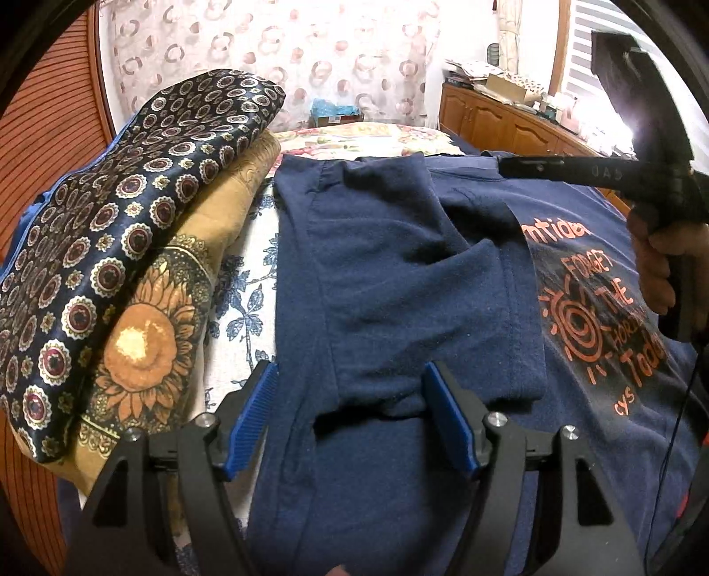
Measure how much further back the surface at <295, 241> is relative to the surface at <156, 337>.
[a] 0.081 m
[b] 0.172 m
[c] 0.366 m
[a] 0.081 m
Less than 0.1 m between the lens and the navy t-shirt at <399, 288>?
[a] No
[b] Yes
[a] No
For this image, determine the depth of the wooden cabinet at <501, 120>.
[a] 12.534 m
[b] 1.273 m
[c] 5.848 m
[d] 2.728 m
[b] 1.273 m
What's the depth to the surface at <146, 251>?
[a] 0.045 m
[b] 0.091 m
[b] 0.091 m
